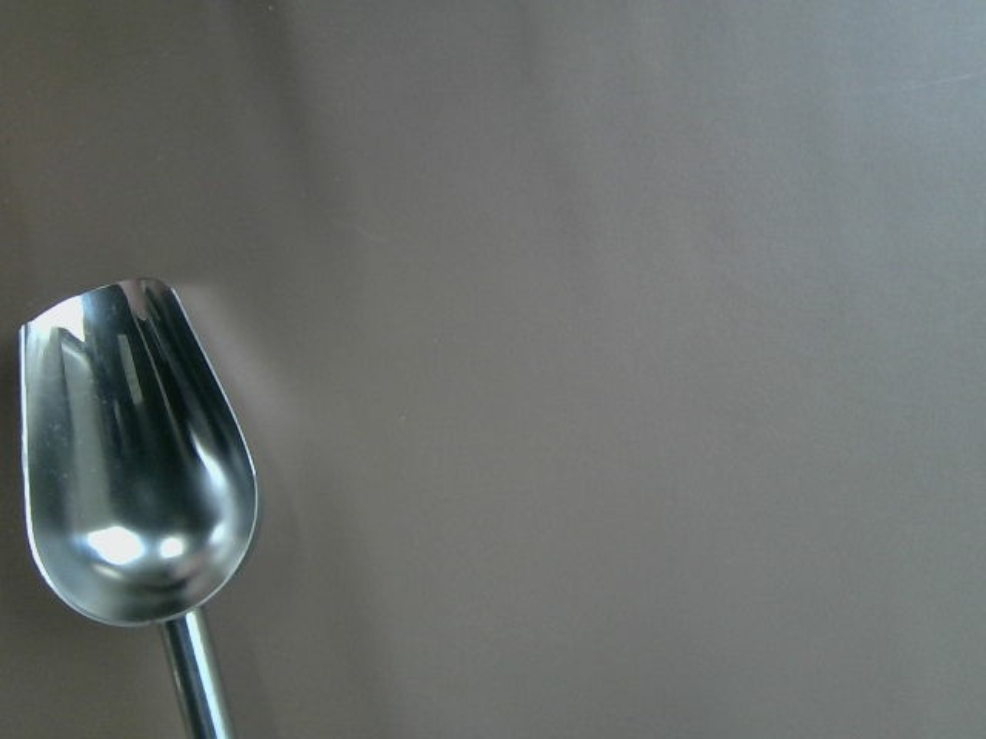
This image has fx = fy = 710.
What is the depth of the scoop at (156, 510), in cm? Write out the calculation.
Actual size ~ 9.6 cm
Edge pixels: (27, 517), (258, 505)
Apparent size = sqrt((258 - 27)**2 + (517 - 505)**2) = 231 px
Distance from the camera = focal length * actual size / apparent size = 710 * 9.6 / 231 = 29.5 cm
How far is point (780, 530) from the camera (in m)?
0.351
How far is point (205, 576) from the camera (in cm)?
30.3
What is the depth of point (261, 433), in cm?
33.6
